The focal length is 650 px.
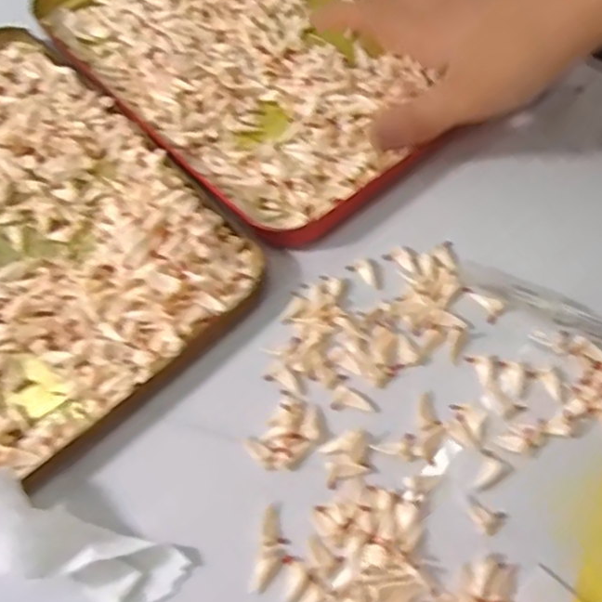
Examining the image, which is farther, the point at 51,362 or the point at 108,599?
the point at 51,362

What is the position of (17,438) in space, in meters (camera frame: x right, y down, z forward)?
(-0.112, 0.055, 0.284)

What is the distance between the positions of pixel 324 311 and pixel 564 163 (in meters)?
0.14

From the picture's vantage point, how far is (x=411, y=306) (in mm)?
282

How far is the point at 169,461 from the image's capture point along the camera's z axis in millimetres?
274

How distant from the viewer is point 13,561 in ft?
0.78

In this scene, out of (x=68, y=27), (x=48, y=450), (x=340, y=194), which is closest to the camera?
(x=48, y=450)

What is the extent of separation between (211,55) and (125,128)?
65 mm

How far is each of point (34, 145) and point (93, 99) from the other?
38 millimetres

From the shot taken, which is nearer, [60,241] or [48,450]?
[48,450]

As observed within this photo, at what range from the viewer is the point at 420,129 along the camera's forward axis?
11.36 inches

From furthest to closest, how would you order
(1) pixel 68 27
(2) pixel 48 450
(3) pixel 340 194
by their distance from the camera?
(1) pixel 68 27 > (3) pixel 340 194 > (2) pixel 48 450

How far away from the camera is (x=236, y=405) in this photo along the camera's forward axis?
279 mm

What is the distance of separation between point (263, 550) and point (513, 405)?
0.11 m

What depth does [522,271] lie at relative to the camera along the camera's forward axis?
0.970 feet

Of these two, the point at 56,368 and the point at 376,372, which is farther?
the point at 56,368

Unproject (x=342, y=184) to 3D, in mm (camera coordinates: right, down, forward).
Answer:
(21, -57, 316)

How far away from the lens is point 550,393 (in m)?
0.25

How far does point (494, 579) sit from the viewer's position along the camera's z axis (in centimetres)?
22.7

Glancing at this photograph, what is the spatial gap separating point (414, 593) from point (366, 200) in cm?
17.7

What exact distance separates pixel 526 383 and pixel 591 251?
80 mm

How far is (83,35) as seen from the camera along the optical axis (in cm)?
39.9

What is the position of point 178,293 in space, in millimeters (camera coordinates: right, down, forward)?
(-51, -4, 289)
